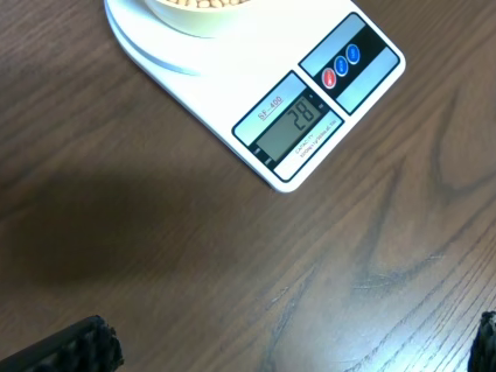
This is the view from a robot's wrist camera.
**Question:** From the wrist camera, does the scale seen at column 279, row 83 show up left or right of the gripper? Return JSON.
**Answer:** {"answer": "left"}

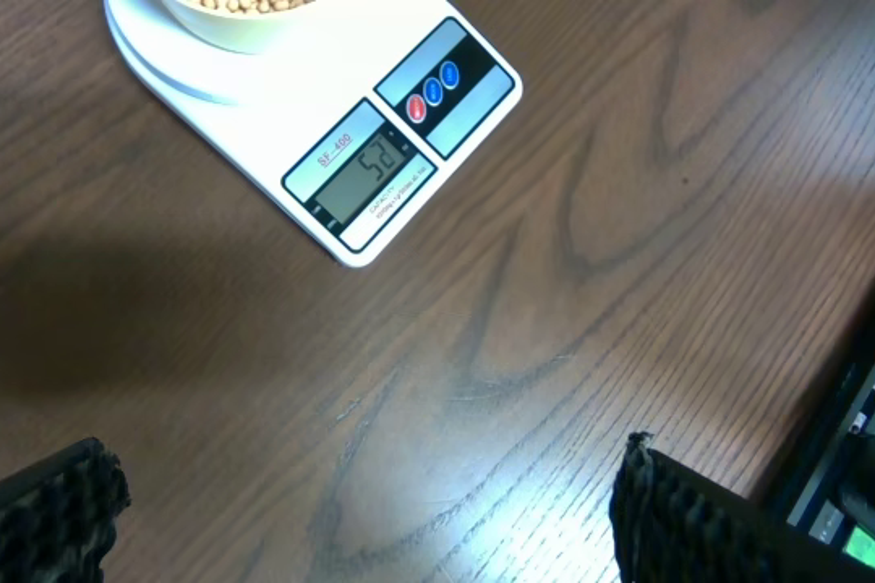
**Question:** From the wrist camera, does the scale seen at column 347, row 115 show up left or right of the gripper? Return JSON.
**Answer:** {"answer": "left"}

